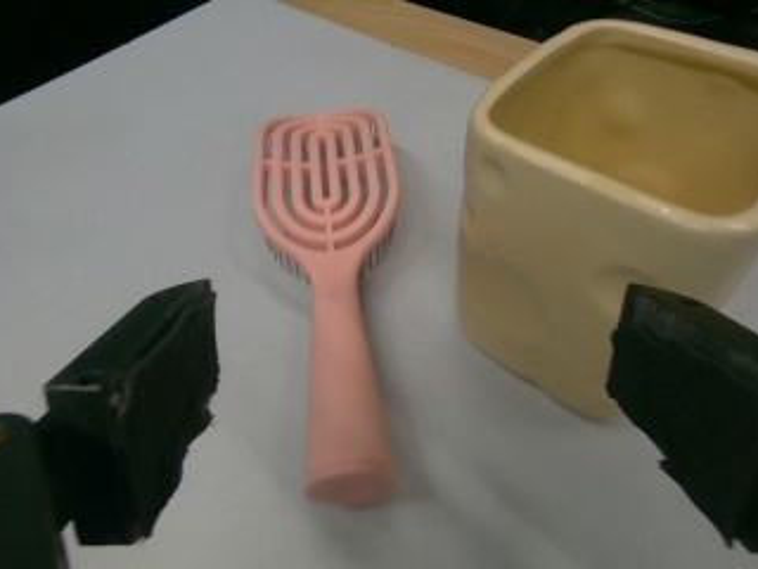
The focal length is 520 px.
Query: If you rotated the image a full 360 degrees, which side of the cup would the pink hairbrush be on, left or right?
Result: Left.
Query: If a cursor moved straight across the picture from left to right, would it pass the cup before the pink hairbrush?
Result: No.
